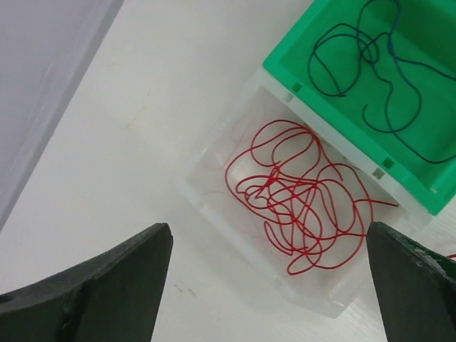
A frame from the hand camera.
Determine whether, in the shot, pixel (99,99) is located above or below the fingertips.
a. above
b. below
a

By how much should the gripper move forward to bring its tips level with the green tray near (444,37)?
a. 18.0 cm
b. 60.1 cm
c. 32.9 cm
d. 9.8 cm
a

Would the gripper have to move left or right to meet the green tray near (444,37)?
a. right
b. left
a

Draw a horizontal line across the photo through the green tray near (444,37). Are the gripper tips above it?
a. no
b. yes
a

